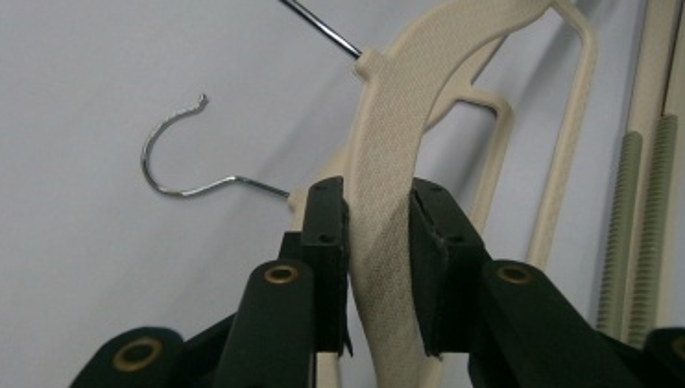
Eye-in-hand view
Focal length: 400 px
distance from the spot at pixel (527, 217) to the spot at pixel (503, 126) (cm): 4.2
3D distance between the spot at pixel (285, 294) and the spot at pixel (396, 93) (cm): 4.9
distant one of the spot at pixel (85, 230), the spot at pixel (396, 93): spot at pixel (85, 230)
larger camera distance the spot at pixel (285, 294) or the spot at pixel (527, 217): spot at pixel (527, 217)
lens-to-spot at pixel (503, 126) distance (cm): 17.4
the spot at pixel (634, 117) z-depth (cm): 17.1
spatial distance the spot at pixel (63, 132) to the spot at pixel (85, 230) (cm): 5.8
distance from camera to the spot at pixel (63, 132) (cm): 19.3
